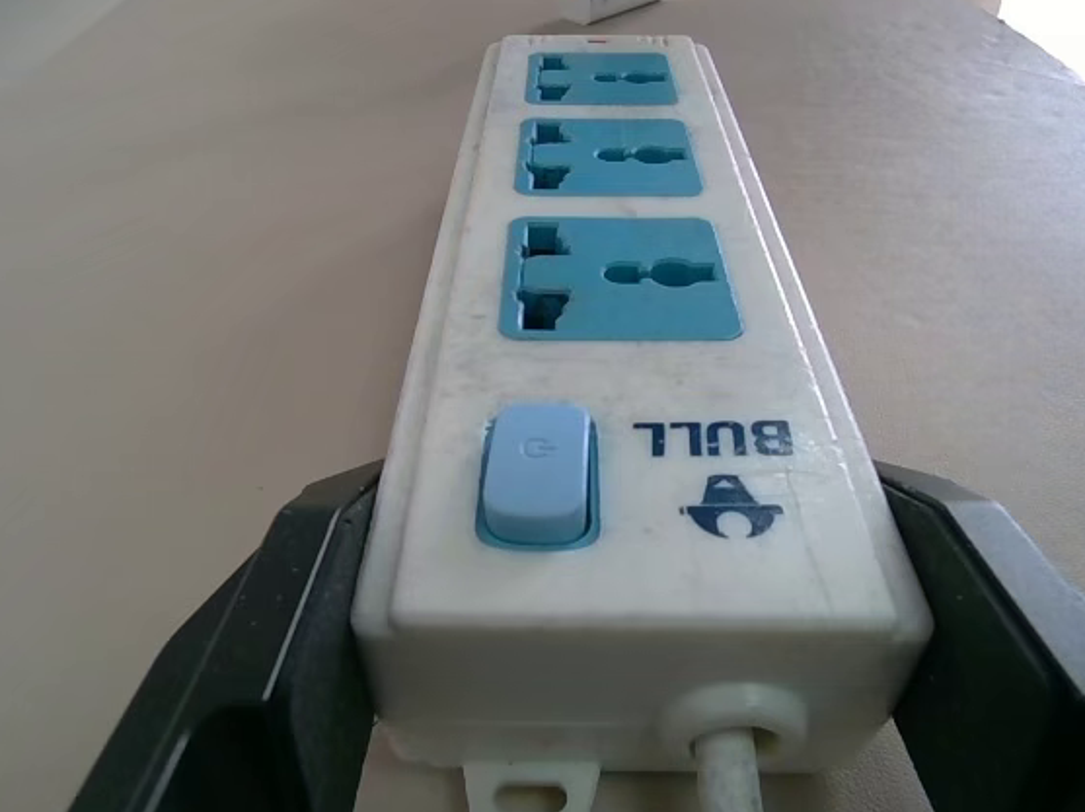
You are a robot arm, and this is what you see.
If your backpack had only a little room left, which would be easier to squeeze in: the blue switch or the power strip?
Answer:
the blue switch
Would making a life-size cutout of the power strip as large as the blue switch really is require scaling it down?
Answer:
yes
